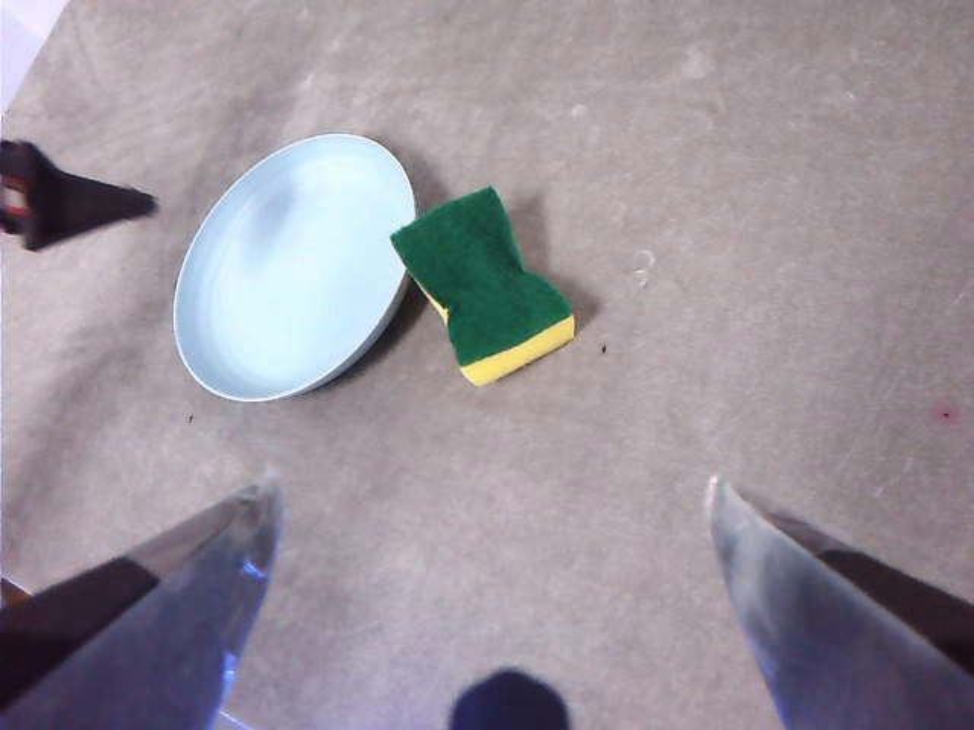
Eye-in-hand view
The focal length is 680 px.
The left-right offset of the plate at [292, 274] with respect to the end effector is 15 centimeters left.
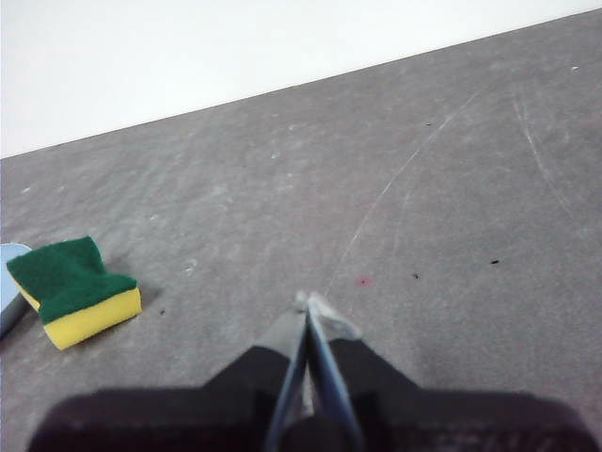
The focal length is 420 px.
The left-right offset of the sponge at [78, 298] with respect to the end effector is 17 centimeters left.
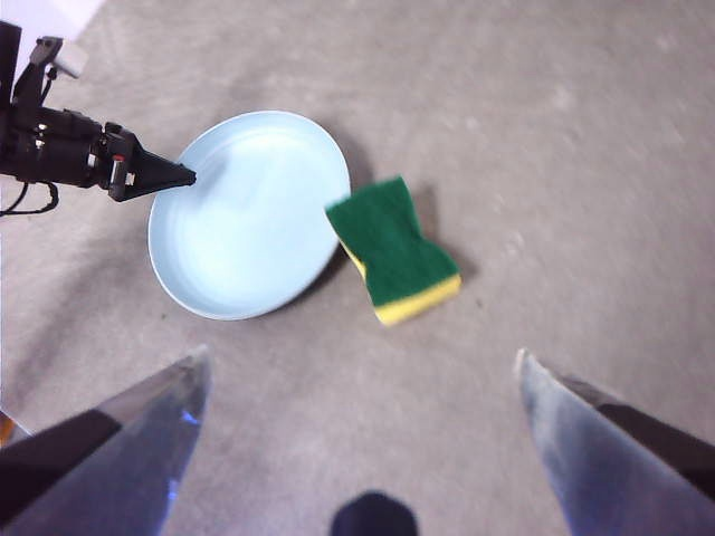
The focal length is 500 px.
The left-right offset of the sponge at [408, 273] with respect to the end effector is 3 centimeters right.
